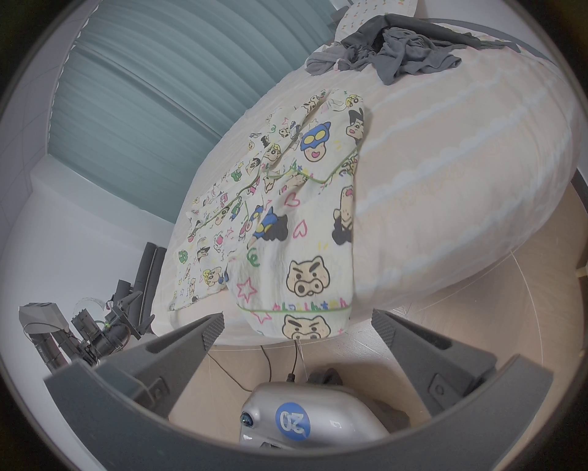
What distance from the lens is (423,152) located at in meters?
0.120

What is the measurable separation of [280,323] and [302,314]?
0.028 m

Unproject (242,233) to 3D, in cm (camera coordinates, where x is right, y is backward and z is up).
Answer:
(-8.8, -26.6, 0.4)

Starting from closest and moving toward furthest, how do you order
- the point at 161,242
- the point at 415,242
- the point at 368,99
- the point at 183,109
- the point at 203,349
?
the point at 203,349, the point at 415,242, the point at 368,99, the point at 183,109, the point at 161,242

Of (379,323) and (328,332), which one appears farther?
(328,332)

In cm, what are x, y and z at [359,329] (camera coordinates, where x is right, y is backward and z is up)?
(22.0, -45.4, -30.9)

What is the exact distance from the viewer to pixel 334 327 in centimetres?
14.7

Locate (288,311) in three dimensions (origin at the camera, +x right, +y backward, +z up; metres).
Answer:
(-0.006, -0.159, -0.081)

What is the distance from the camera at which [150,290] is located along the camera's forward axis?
1554 millimetres

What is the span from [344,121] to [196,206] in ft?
2.033

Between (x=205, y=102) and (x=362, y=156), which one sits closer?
(x=362, y=156)

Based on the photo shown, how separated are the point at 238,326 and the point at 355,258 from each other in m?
0.223

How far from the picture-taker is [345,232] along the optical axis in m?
0.146

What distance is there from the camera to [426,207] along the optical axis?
0.355 feet

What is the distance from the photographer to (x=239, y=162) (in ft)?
1.446

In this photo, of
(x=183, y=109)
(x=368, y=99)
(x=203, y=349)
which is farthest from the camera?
(x=183, y=109)

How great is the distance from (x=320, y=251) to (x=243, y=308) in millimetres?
112

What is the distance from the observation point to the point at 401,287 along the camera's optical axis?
0.126 meters

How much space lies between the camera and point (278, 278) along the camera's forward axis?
0.570ft

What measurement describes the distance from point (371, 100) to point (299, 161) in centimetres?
18.1

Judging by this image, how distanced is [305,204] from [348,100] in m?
0.200

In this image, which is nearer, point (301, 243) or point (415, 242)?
point (415, 242)

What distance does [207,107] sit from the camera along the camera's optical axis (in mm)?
1129
